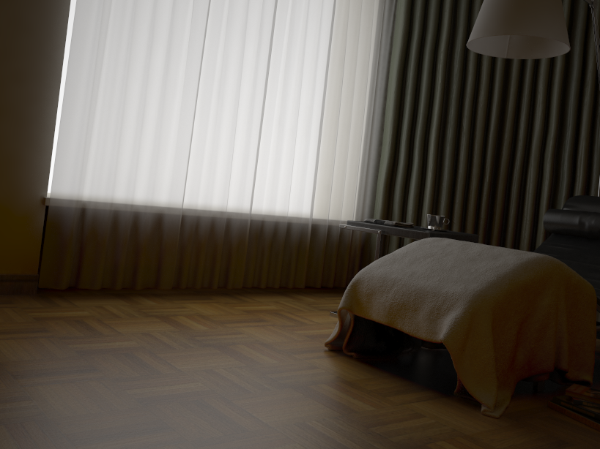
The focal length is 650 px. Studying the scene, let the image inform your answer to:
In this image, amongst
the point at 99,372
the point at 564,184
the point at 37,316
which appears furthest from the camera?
the point at 564,184

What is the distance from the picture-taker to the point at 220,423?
1.81 m

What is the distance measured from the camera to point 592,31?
416 cm

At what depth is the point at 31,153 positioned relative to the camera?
3112 mm

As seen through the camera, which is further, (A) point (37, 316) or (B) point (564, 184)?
(B) point (564, 184)

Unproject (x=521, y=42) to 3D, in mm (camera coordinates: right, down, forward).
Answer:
(1078, -883, 3085)

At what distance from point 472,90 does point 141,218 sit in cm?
231

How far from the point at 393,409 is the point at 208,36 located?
2.32 metres

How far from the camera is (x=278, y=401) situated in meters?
2.04

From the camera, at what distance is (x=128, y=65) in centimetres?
324

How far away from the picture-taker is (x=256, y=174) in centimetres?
381

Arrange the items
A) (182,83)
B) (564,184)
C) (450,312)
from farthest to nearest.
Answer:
(564,184), (182,83), (450,312)

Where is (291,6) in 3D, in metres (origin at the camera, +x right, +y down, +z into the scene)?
(-0.05, -1.33, 3.84)

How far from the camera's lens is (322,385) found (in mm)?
2266

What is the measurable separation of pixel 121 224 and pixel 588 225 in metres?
2.37

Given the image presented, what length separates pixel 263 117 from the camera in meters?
3.80

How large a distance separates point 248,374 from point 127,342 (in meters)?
0.54

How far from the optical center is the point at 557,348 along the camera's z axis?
2492 millimetres

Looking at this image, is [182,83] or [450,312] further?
[182,83]

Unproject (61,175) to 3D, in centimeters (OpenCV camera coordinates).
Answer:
(-116, -24, 313)

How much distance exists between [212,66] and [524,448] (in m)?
2.51

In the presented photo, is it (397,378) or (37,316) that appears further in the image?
(37,316)

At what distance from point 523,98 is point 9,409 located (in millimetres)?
3630
